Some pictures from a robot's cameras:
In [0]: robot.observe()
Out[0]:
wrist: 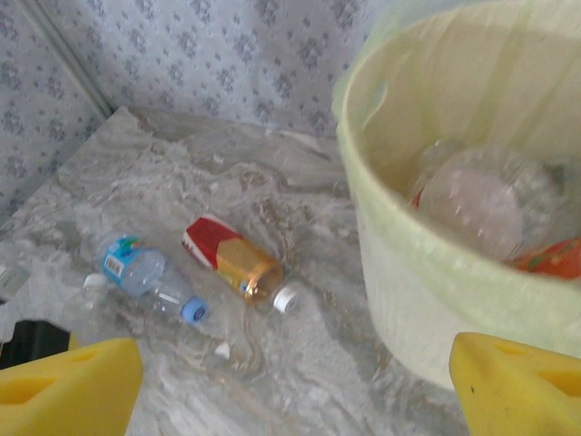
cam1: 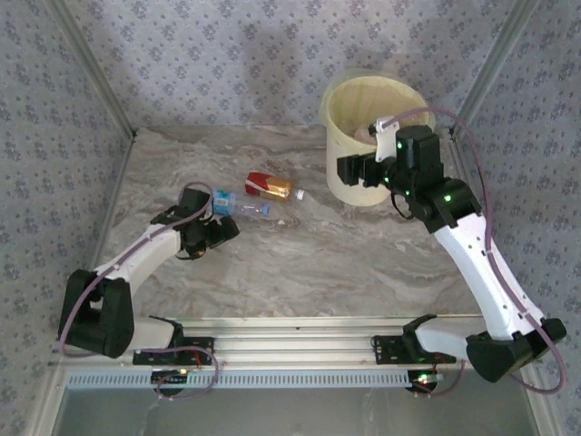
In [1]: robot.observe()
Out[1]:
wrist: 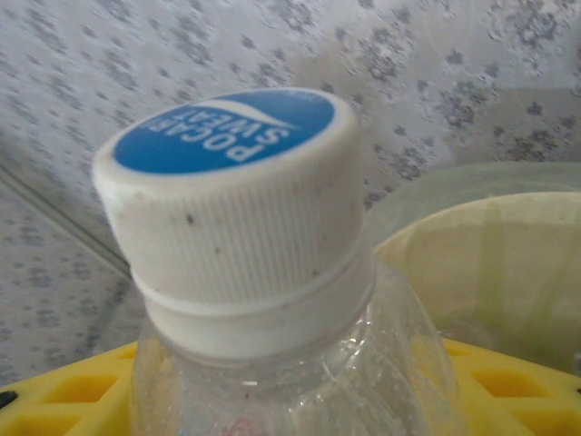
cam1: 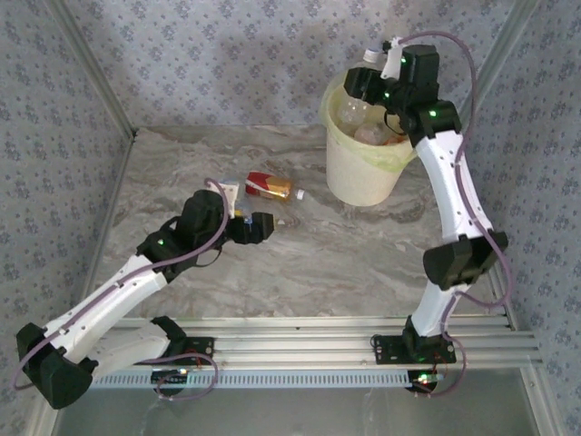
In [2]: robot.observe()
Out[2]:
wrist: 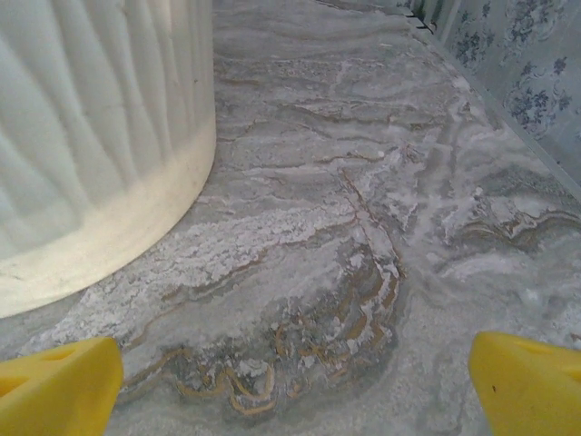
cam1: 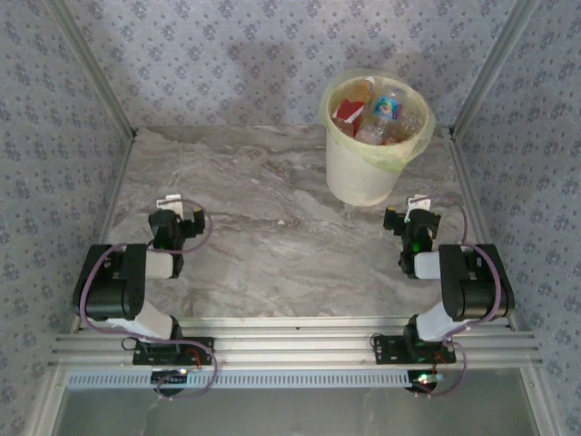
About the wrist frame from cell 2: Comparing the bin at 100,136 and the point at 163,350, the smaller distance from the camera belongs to the bin at 100,136.
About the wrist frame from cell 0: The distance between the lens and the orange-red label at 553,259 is 202 mm.
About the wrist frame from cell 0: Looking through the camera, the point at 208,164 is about 665 mm away.
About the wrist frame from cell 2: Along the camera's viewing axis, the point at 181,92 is 139 mm out.
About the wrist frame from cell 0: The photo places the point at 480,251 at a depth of 170 mm.
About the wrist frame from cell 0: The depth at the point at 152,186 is 656 mm.
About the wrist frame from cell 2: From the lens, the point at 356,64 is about 303 mm away.
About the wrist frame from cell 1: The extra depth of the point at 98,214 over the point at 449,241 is 473 mm.
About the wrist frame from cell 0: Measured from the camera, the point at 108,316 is 510 mm away.
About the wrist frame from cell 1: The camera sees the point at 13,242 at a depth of 684 mm.
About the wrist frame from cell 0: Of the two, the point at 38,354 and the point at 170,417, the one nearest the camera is the point at 38,354.
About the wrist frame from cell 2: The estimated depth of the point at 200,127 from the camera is 167 mm.
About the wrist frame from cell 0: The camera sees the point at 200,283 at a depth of 520 mm.
